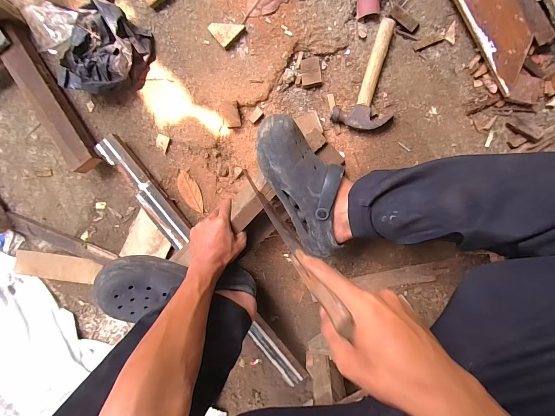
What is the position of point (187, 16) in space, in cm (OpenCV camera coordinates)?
(-19.8, -42.1, 62.4)

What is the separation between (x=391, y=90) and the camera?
1.991 feet

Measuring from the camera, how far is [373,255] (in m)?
0.66

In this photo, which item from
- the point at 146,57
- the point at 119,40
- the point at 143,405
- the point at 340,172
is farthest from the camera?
the point at 146,57

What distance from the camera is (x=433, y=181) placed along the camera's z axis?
427mm

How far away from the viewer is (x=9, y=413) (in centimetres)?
77.6

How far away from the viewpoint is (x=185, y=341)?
34.5cm

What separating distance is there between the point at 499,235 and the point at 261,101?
496 millimetres

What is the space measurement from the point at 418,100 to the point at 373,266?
37.1cm

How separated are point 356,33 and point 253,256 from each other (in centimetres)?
53.6

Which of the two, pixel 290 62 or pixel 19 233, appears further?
pixel 19 233

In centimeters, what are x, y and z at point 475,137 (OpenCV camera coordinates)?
(41.2, -14.8, 60.3)

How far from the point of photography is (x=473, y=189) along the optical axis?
384 mm

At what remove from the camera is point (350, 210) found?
478mm

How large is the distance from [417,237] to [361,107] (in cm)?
29.9

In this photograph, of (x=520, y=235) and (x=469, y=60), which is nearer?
(x=520, y=235)

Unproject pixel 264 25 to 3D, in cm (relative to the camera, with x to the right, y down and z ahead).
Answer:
(-2.8, -39.1, 60.7)

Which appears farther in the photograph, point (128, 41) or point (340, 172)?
point (128, 41)

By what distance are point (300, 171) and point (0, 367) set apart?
35.48 inches

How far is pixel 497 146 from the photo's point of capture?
60.4cm

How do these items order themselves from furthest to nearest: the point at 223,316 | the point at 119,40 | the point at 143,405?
the point at 119,40, the point at 223,316, the point at 143,405

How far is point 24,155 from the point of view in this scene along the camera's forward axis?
2.304 feet

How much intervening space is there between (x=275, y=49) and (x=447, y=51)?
1.159 feet
